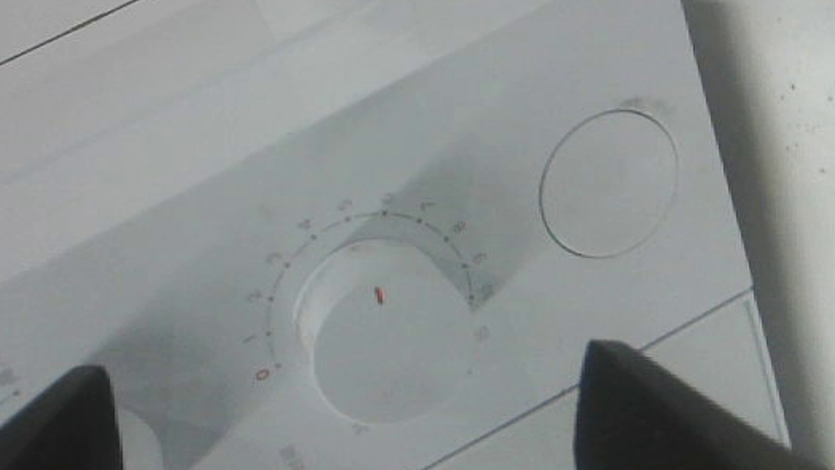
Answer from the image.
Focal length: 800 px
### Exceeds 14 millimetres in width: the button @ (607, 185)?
Yes

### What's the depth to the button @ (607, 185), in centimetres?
18.3

